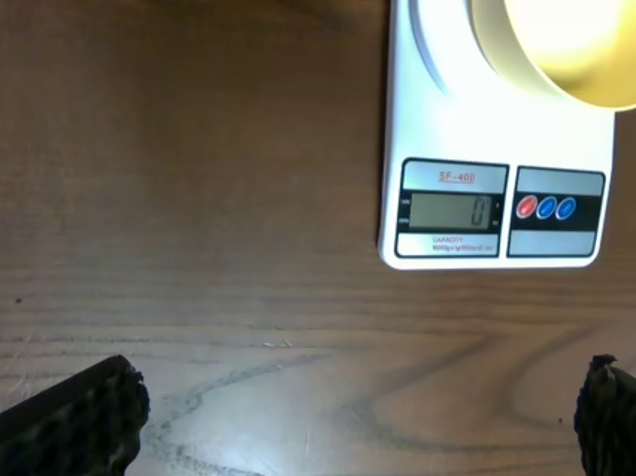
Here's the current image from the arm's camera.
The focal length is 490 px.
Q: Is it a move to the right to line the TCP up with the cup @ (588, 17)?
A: Yes.
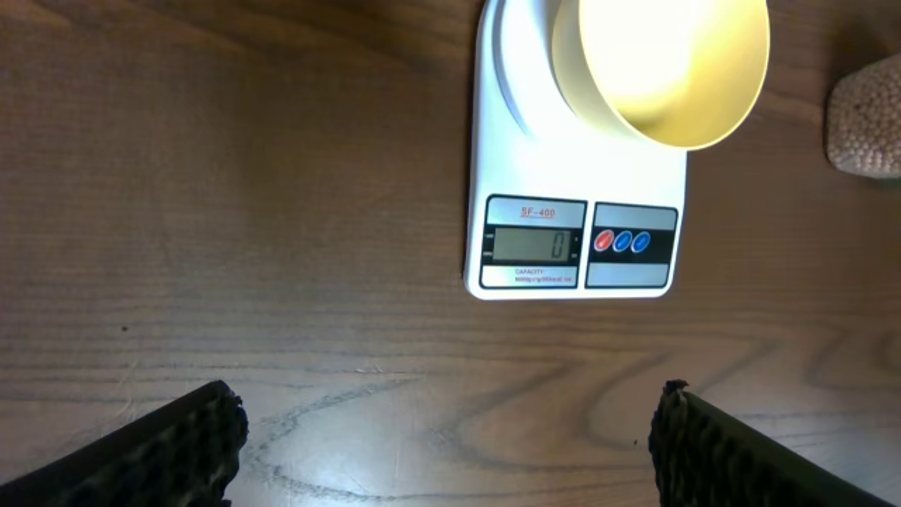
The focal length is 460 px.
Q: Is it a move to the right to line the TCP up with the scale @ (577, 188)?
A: Yes.
